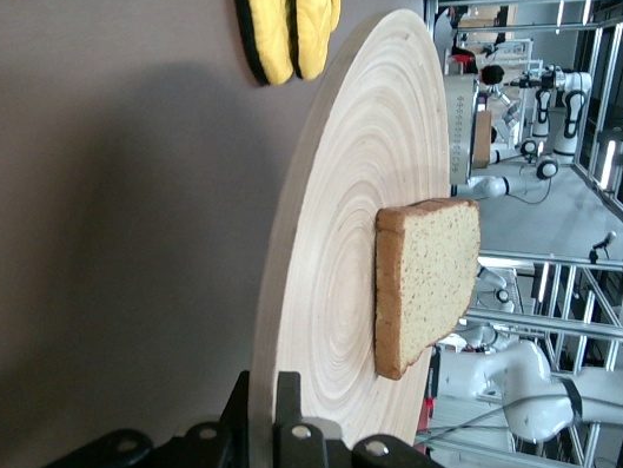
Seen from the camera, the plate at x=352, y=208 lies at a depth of 24.1 centimetres.
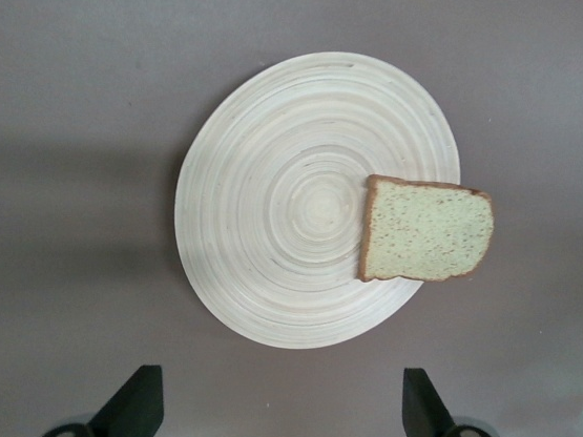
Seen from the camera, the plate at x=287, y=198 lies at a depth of 40.7 centimetres.
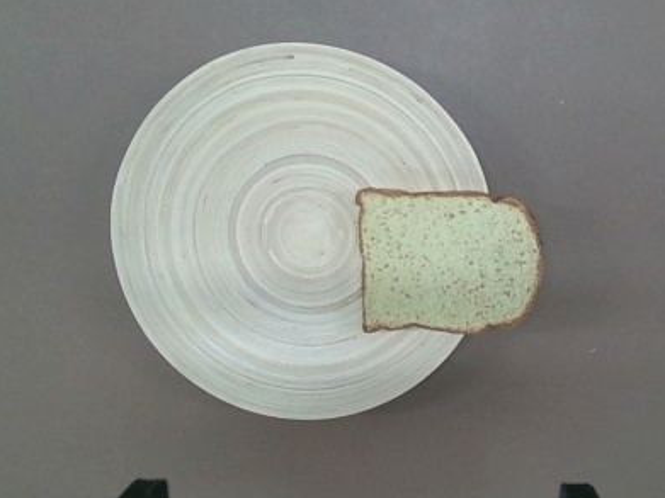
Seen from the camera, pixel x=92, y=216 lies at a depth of 58.1 centimetres.
